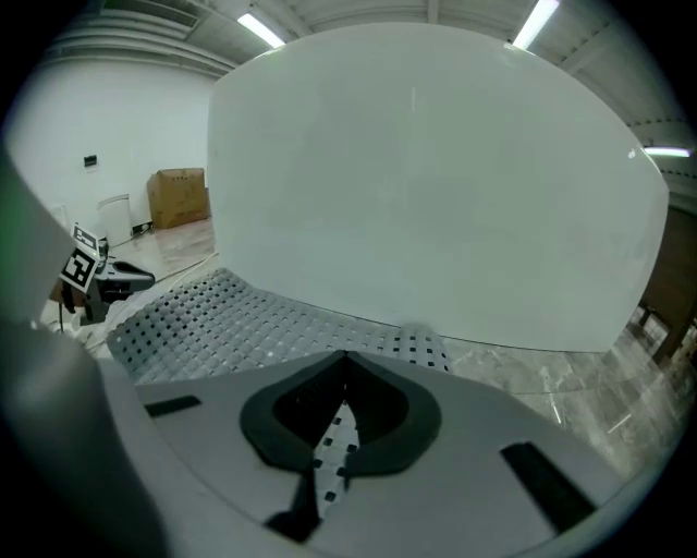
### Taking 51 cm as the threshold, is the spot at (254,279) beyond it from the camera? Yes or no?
No

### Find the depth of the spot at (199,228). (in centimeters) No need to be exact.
The camera is 110 cm from the spot at (199,228).

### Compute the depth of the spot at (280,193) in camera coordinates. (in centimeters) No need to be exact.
28 cm.

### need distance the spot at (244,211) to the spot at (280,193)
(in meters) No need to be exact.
Approximately 0.12 m.

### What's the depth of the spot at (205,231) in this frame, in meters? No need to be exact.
It's roughly 0.97 m from the lens.

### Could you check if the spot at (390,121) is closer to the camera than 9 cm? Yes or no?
No

